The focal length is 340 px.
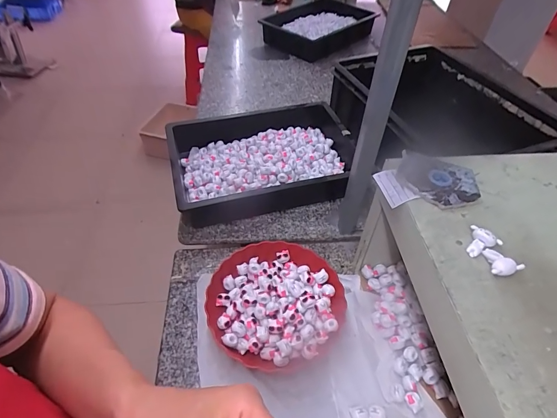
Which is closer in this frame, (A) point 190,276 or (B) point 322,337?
(B) point 322,337

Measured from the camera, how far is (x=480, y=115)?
3.142 ft

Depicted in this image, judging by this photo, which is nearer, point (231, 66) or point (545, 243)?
point (545, 243)

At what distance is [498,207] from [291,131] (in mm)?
615

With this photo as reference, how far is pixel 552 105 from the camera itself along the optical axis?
1.20 m

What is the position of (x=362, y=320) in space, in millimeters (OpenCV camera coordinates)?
(152, 202, 627)

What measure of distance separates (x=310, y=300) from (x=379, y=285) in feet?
0.49

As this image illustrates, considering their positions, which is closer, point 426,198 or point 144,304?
point 426,198

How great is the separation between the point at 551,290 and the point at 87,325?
1.500 ft

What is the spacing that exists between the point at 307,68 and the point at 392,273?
3.213 ft

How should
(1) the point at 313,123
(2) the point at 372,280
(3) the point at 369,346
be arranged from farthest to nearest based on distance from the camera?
(1) the point at 313,123 → (2) the point at 372,280 → (3) the point at 369,346

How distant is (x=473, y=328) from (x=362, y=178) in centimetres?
37.4

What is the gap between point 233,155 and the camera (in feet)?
2.89

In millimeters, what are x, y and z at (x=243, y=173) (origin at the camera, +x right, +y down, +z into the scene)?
(-88, -88, 834)

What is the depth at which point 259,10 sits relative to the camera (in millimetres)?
2010

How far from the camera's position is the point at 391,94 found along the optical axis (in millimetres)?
528

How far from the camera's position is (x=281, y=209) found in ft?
2.66

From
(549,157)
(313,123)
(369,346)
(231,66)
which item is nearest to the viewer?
(549,157)

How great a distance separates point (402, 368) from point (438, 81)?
857 millimetres

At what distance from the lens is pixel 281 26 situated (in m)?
1.58

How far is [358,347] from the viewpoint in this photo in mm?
599

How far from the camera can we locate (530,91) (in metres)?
1.28

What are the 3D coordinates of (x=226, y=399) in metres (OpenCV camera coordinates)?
(-0.031, 0.115, 0.206)
